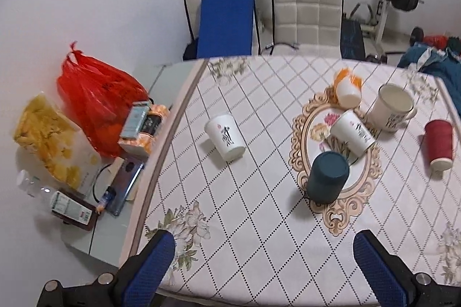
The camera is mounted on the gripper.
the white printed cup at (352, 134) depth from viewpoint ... 17.1 in.
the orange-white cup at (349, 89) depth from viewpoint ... 19.2 in.
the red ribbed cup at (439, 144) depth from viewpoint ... 15.7 in.
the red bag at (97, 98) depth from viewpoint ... 17.6 in.
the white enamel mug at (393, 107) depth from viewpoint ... 16.7 in.
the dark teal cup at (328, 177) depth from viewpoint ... 13.5 in.
